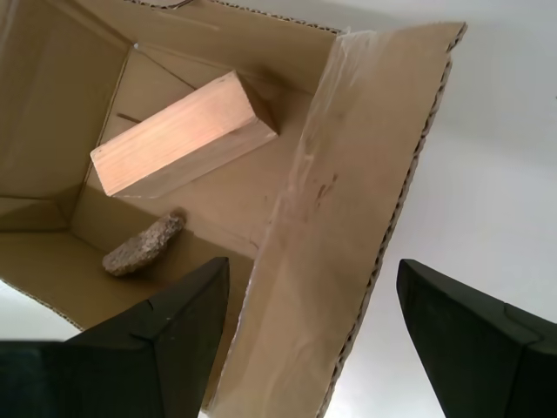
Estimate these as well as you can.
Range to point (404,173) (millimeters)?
89 millimeters
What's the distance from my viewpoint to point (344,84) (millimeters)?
134 millimeters
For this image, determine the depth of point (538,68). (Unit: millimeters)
228 millimeters
